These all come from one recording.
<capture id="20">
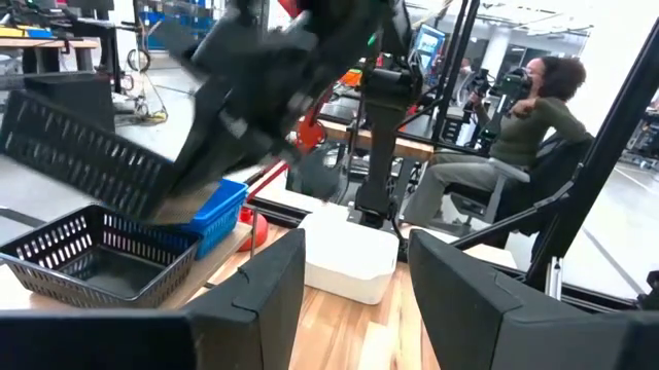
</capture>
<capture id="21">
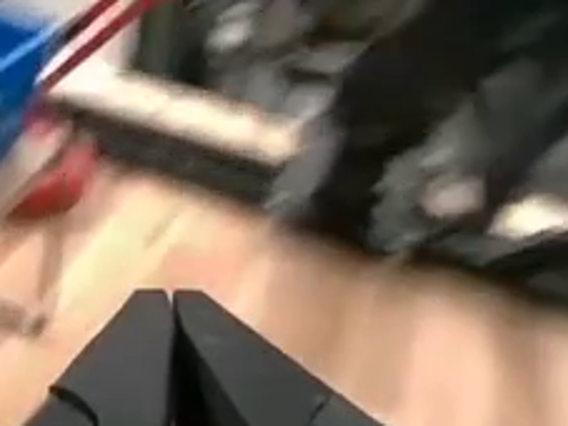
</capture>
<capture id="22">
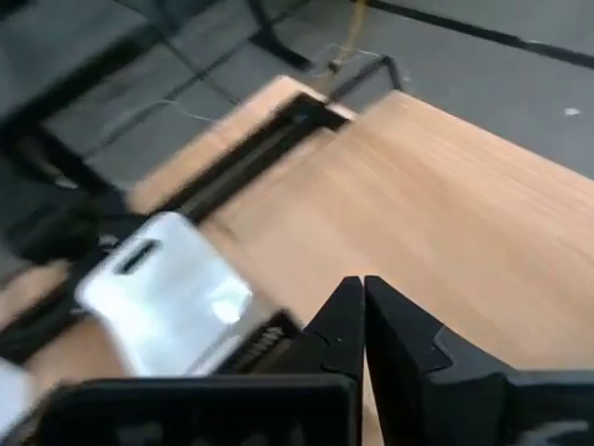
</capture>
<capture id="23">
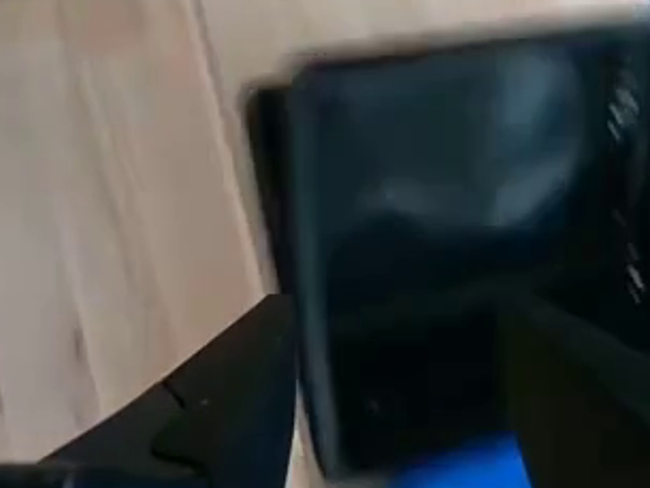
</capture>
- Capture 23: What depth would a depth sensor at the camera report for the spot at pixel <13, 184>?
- Around 36.3 cm
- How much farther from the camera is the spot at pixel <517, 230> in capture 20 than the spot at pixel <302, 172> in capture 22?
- 36.9 cm
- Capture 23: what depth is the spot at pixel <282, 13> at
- Around 25.4 cm
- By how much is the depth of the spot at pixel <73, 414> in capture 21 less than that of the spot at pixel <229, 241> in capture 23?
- 32.0 cm
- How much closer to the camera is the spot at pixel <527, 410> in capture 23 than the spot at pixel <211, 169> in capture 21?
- 67.3 cm
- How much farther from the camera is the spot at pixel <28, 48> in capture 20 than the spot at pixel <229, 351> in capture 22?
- 260.9 cm
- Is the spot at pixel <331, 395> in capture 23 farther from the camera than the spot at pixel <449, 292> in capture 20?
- Yes
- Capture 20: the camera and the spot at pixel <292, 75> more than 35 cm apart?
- No
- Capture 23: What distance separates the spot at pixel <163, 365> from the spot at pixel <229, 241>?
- Around 7.5 cm
